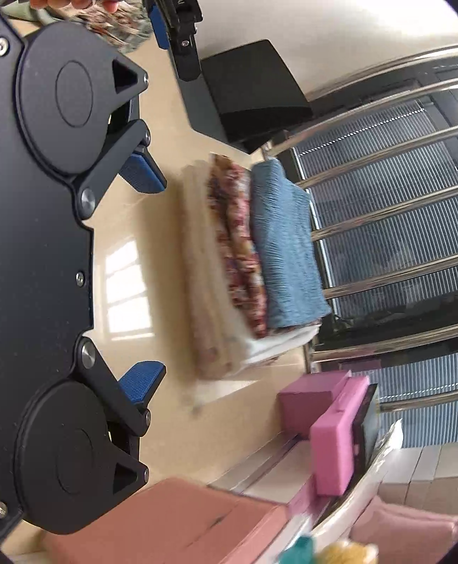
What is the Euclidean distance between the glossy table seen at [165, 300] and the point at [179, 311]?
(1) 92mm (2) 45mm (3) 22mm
3
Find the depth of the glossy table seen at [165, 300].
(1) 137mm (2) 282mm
2
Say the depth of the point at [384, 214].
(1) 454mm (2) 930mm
1
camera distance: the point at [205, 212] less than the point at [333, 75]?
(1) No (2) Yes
2
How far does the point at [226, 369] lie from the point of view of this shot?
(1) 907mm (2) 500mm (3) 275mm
3
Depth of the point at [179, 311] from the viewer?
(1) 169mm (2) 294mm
2
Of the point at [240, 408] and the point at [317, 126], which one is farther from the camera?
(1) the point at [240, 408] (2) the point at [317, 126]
2
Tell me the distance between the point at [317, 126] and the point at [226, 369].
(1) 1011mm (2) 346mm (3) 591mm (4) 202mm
3
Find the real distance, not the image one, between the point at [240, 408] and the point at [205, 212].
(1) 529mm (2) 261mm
2
